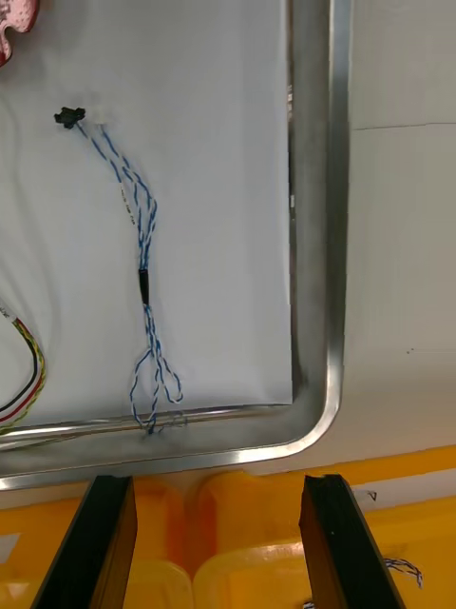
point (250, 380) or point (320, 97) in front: point (320, 97)
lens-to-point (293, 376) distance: 24cm
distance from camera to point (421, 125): 21cm
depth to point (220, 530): 23cm
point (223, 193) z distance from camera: 20cm
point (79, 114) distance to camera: 18cm
